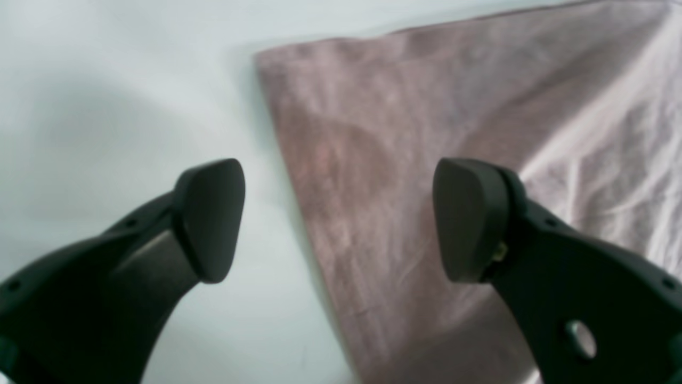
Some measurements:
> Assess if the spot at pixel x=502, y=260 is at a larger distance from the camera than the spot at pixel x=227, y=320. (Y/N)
N
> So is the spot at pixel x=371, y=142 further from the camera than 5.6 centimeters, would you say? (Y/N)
Y
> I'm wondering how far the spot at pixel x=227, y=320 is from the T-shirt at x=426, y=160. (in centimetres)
12.2 centimeters
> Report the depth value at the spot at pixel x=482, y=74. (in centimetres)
13.1 centimeters
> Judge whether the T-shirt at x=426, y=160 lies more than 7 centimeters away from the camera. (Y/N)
Y
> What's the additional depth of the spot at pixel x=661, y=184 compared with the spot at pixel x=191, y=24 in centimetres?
3.7 centimeters
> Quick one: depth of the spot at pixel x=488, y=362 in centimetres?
14.7 centimeters
